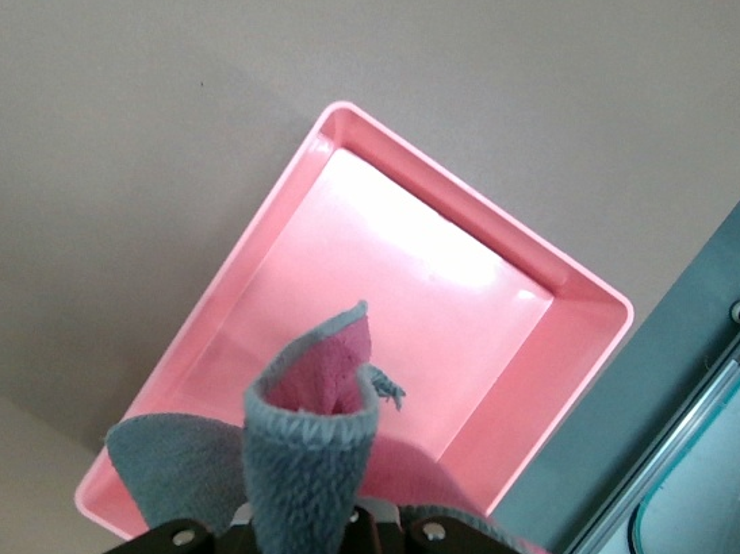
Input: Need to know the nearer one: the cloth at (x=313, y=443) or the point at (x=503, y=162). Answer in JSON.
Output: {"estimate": "cloth at (x=313, y=443)"}
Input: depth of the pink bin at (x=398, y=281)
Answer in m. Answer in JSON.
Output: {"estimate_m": 0.428}
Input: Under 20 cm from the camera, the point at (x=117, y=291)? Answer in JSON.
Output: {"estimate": false}
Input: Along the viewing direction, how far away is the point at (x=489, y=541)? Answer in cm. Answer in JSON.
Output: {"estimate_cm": 10.6}
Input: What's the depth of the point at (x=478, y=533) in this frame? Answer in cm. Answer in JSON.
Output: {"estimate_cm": 10.9}
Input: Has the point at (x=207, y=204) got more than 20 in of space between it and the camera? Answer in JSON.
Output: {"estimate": false}
